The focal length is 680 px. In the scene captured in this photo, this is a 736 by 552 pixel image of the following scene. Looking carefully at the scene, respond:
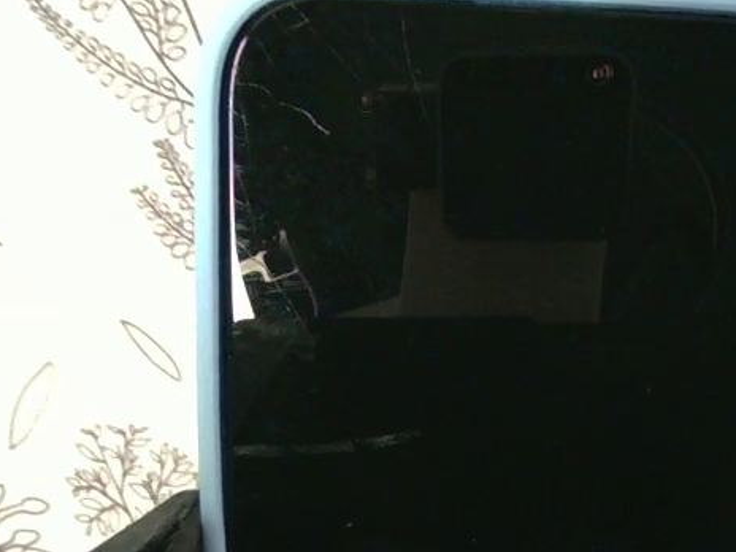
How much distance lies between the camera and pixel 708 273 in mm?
79

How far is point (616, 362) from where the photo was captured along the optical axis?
0.270ft

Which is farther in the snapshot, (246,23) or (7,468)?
(7,468)

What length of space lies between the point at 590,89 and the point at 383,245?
0.030 metres

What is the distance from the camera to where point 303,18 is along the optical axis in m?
0.077

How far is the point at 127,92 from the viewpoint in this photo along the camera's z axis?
91 mm

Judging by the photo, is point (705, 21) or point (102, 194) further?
point (102, 194)

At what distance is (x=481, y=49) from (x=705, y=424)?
0.054m

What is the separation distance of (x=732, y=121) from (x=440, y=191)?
0.036 metres

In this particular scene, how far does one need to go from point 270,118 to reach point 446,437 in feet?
0.145

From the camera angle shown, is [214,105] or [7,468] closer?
[214,105]

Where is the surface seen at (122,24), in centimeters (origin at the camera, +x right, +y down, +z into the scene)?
(-2.9, -3.1, 9.0)

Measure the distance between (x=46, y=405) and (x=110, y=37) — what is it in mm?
50

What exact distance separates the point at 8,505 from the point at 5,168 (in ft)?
0.155

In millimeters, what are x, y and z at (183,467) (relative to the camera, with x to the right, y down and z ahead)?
(-25, 27, 101)

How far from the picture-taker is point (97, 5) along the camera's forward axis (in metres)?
0.090

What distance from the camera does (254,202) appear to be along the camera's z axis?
0.082 m

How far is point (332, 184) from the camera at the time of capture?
81mm

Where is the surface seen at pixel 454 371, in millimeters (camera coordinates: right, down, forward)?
(11, 12, 85)

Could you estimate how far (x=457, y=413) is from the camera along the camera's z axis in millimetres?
86

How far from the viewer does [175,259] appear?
0.095 meters
